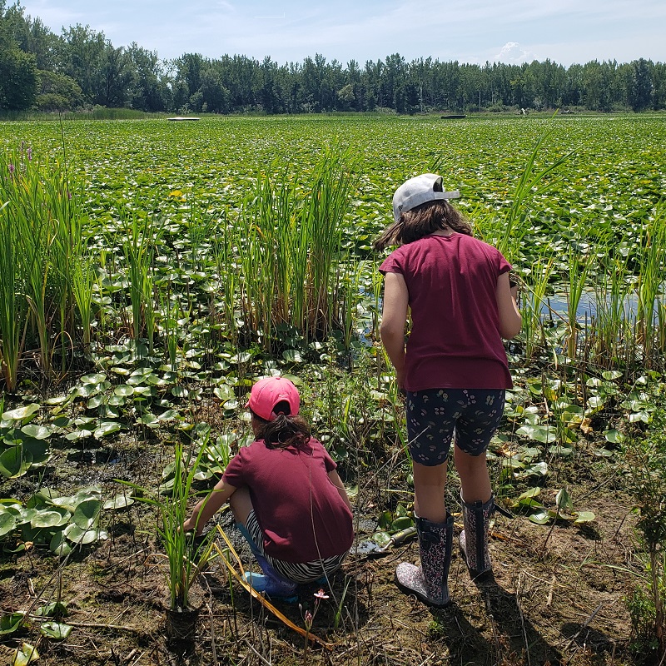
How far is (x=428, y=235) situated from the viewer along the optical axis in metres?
1.80

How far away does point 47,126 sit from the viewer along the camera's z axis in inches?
1014

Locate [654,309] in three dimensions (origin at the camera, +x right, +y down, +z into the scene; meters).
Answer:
(2.16, -0.16, 4.41)

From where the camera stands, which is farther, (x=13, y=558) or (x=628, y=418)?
(x=628, y=418)

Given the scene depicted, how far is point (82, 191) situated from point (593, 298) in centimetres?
347

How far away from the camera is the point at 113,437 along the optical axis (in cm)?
269

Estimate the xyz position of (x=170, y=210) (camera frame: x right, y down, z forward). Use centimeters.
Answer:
(-157, -119, 635)

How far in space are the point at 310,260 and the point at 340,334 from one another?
0.47 meters

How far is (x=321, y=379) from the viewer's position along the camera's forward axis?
123 inches

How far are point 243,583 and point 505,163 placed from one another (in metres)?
10.8

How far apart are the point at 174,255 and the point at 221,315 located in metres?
1.40

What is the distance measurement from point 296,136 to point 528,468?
19847 mm

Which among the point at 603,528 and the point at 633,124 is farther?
the point at 633,124

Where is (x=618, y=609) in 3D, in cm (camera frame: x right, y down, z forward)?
(76, 74, 176)

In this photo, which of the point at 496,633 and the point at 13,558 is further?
the point at 13,558

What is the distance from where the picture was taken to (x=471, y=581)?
6.26ft

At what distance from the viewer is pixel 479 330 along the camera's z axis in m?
1.70

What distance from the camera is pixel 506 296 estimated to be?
177 cm

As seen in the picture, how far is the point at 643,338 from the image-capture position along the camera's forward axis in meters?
3.36

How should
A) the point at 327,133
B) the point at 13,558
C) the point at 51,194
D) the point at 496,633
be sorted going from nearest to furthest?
the point at 496,633
the point at 13,558
the point at 51,194
the point at 327,133

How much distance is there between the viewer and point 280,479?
5.84 feet

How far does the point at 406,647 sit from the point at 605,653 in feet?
1.57

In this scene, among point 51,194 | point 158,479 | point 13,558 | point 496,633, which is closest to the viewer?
point 496,633
